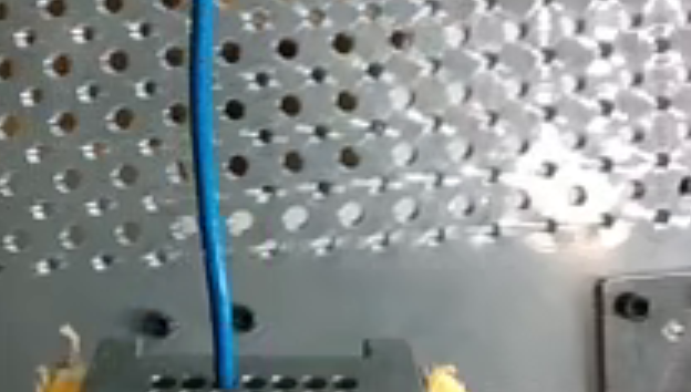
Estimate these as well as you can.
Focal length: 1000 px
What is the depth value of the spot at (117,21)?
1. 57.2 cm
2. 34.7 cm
2.

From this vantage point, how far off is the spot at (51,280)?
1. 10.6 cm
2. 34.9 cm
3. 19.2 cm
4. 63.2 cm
2.

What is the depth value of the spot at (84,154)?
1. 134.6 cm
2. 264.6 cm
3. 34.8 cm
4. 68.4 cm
3.

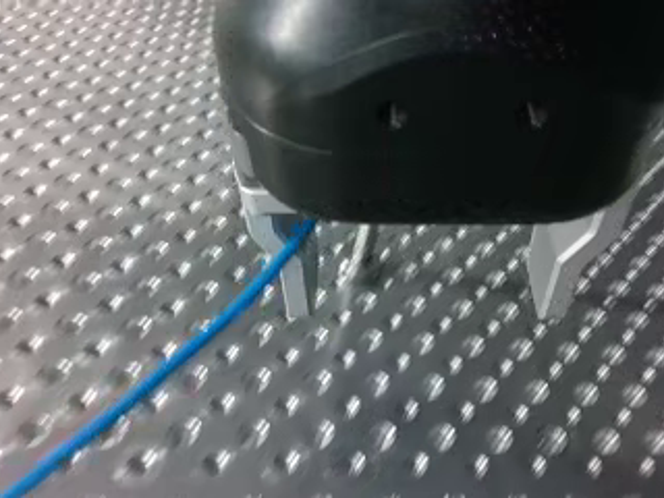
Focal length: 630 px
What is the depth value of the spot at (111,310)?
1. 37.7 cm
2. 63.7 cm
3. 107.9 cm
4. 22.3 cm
4.

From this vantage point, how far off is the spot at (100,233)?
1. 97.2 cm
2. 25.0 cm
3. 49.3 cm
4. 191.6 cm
2.

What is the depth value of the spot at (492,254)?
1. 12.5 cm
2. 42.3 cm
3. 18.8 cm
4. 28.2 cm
4.

